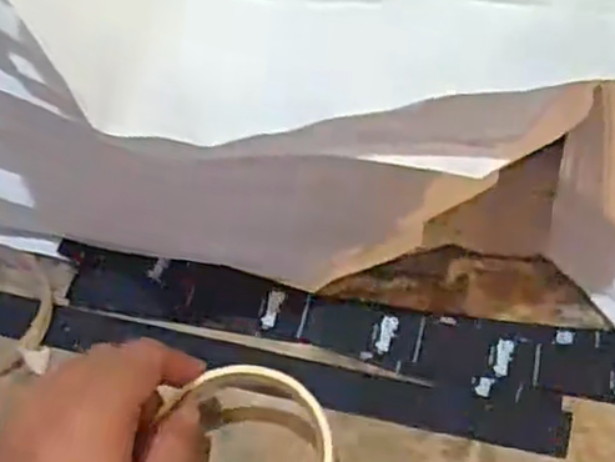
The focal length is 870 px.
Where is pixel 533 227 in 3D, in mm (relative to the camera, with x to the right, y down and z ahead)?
(131, -2, 497)

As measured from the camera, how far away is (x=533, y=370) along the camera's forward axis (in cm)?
44.2

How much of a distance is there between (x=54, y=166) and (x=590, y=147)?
29.4 cm

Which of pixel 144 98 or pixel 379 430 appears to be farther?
pixel 379 430

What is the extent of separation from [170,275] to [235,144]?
12.8cm

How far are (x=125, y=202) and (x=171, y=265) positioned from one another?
42mm

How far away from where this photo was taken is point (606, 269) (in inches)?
18.18

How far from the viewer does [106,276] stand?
479 millimetres

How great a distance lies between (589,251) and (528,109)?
0.13m

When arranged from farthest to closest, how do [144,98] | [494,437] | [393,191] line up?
[393,191]
[494,437]
[144,98]

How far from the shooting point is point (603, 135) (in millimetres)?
488

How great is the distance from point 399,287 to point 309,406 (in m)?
0.11

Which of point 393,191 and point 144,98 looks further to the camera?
point 393,191

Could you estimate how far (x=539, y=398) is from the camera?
43.2 centimetres

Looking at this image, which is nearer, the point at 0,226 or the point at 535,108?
the point at 535,108

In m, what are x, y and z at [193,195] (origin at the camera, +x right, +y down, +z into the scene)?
(-0.061, -0.019, 0.477)

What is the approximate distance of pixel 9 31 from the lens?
38.5 centimetres

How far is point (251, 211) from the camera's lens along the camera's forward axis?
477mm

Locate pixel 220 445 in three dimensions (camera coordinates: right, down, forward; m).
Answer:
(-0.043, 0.105, 0.426)

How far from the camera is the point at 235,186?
0.48 m

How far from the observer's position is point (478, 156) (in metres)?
0.38

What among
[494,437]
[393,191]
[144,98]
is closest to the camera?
[144,98]
